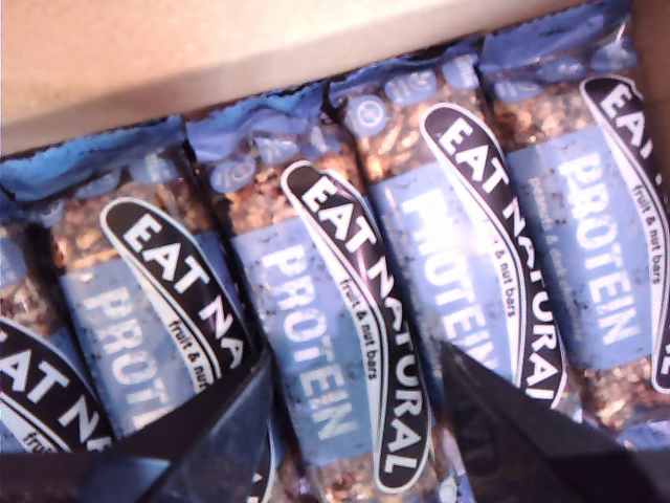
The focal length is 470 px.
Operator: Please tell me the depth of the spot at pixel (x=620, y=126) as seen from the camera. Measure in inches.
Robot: 5
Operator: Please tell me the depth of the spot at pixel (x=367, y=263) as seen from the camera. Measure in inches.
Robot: 5
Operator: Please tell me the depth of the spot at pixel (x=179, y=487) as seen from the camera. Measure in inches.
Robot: 3
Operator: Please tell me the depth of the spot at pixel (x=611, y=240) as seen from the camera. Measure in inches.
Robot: 5
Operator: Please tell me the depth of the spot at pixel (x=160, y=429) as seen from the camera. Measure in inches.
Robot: 3
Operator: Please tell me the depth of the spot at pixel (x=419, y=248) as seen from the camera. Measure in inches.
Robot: 5
